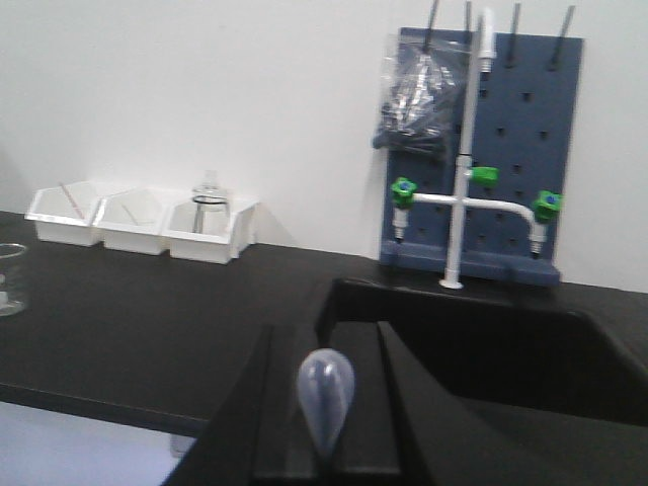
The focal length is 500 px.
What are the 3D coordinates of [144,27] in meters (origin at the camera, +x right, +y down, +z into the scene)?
(-0.449, -0.499, 1.261)

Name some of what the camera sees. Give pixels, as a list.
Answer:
- transparent chemical (327, 397)

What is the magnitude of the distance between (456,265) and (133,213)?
0.794 meters

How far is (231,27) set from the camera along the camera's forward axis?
123.0 cm

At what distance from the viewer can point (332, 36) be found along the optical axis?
1197mm

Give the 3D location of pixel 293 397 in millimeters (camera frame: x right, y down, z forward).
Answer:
(-6, 32, 93)

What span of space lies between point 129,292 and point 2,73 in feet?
2.775

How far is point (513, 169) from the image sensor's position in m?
1.163

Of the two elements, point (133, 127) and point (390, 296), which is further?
point (133, 127)

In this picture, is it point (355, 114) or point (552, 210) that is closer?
point (552, 210)

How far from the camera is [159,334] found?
762mm

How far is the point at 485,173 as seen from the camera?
103.8 cm

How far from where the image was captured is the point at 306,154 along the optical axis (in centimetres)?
126.6

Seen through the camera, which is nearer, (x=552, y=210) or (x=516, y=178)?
(x=552, y=210)

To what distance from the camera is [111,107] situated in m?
1.319

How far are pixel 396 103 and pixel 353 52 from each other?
0.174 m

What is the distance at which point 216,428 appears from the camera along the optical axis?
8.4 centimetres

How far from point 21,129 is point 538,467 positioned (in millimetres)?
1586
